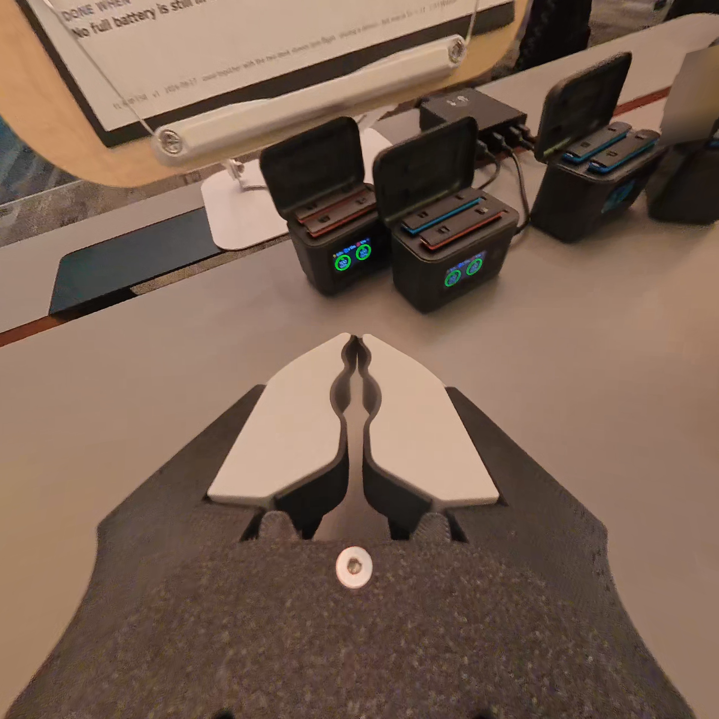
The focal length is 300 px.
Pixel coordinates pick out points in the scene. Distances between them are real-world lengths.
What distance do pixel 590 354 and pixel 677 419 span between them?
5.2 cm

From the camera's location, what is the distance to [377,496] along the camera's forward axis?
0.07m

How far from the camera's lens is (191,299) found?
0.26 meters

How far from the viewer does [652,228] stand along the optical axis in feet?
0.78

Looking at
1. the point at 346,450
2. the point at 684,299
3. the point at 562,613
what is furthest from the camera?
the point at 684,299

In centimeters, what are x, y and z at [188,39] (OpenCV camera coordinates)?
(-9.6, -17.9, 16.9)

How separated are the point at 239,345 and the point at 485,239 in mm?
184

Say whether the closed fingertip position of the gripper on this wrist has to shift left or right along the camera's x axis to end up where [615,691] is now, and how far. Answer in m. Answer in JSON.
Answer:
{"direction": "right", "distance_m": 0.033}

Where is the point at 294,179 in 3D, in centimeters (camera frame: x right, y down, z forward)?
(-4.6, -12.6, 21.2)

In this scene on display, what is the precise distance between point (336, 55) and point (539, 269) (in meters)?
0.20

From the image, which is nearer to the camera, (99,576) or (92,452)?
(99,576)

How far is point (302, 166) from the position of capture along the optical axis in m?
0.21

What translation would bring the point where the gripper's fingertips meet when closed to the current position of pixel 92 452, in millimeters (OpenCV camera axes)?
(-172, 70, 52)

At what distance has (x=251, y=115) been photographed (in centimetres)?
17.8

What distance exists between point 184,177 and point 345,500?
2.36 m

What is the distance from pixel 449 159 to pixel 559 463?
0.648 ft

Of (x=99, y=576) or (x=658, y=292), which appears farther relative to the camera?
(x=658, y=292)

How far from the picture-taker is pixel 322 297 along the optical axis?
243mm

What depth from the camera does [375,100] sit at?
0.683 feet

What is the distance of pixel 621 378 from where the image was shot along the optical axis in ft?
0.58

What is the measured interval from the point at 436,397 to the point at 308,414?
3.9cm

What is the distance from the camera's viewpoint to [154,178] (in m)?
0.20

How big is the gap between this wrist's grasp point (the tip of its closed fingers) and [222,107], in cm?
16.3

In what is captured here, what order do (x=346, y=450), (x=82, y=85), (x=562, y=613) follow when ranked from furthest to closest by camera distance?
(x=82, y=85), (x=346, y=450), (x=562, y=613)

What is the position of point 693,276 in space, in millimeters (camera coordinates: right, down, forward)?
(231, -57, 208)

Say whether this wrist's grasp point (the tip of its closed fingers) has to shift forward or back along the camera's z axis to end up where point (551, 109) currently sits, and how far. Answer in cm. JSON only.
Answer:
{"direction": "forward", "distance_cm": 5.7}

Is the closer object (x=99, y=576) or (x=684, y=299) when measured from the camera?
(x=99, y=576)
